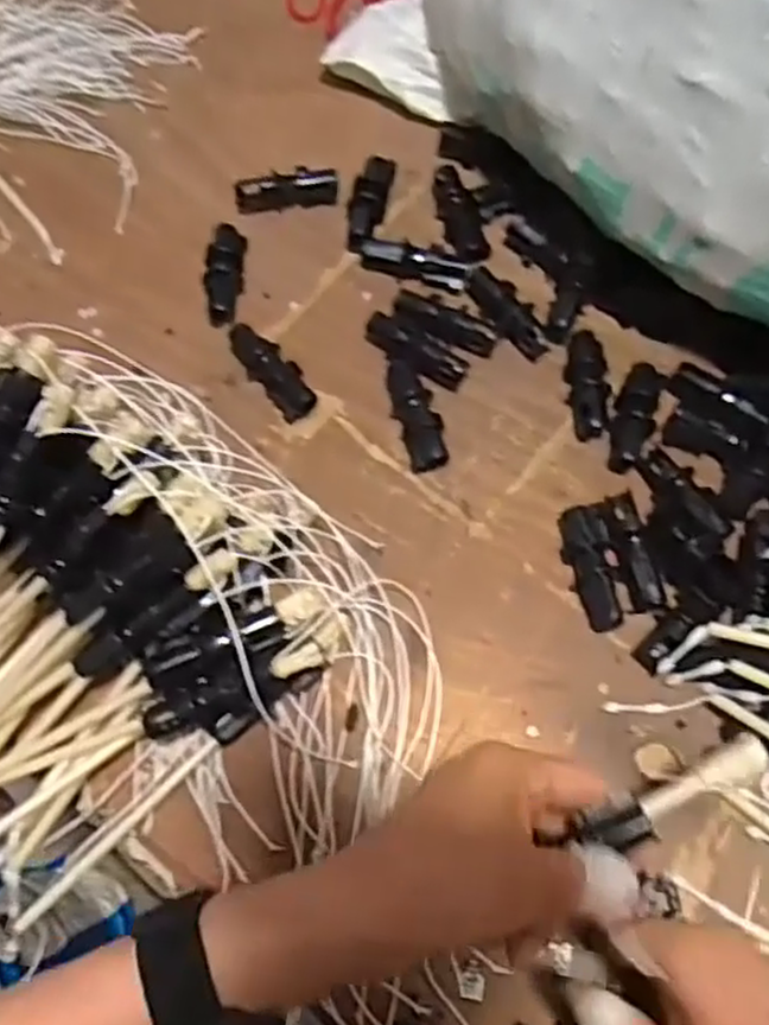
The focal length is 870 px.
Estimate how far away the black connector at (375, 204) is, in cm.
55.2
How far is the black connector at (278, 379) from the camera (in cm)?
51.0
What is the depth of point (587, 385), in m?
0.493
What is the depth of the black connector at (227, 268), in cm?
53.7
